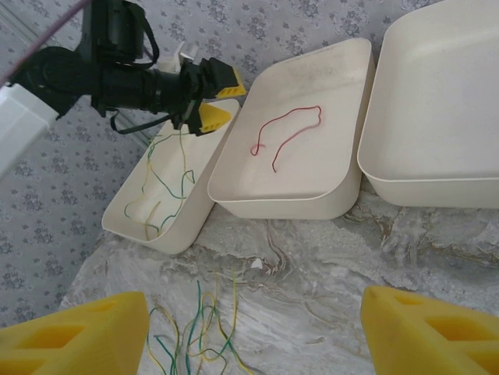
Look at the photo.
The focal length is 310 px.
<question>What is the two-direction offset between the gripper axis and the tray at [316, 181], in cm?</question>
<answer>11 to the right, 14 down</answer>
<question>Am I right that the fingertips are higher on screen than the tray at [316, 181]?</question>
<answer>no</answer>
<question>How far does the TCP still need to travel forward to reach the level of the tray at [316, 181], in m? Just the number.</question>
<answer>0.40</answer>
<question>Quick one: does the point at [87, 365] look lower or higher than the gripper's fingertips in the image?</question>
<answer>lower</answer>
